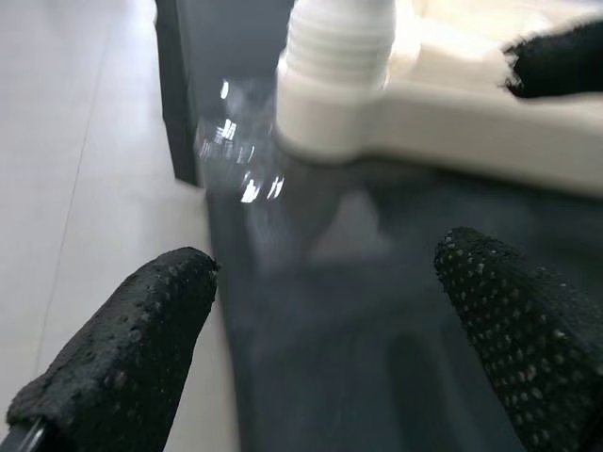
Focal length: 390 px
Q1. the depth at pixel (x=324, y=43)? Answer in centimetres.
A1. I'd say 18.1 cm.

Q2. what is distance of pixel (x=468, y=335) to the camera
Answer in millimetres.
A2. 86 mm or so.

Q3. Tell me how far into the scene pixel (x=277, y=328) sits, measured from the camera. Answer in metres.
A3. Approximately 0.157 m.

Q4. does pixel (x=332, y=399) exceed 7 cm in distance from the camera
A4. Yes.

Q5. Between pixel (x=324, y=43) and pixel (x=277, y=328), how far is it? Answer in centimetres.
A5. Estimated: 13.2 cm.

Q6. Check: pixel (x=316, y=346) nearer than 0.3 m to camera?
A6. Yes.

